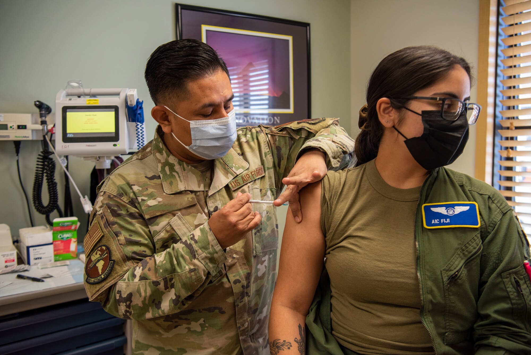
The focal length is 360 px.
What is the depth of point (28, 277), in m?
1.693
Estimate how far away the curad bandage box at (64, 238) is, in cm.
196.2
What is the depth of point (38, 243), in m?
1.881
